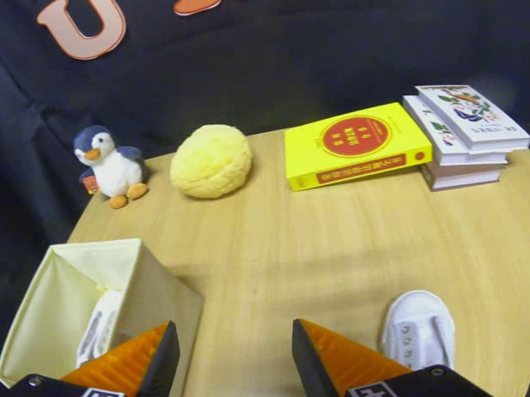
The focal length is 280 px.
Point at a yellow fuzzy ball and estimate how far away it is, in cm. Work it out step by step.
Pixel: (210, 162)
Endpoints: (171, 162), (252, 162)
Span in the image = 252 - 171 = 81 px
Physical span: about 15.2 cm
Distance = focal length * physical span / span in the image = 280 * 15.2 / 81 = 52.5 cm
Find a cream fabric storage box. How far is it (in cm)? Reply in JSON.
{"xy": [62, 295], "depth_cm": 35.8}
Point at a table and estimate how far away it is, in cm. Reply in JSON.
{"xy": [325, 252], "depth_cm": 38.8}
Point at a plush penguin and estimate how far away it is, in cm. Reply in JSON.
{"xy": [111, 165], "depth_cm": 61.4}
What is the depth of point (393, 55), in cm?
46.6
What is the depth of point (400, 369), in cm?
7.7
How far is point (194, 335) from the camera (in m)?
0.35
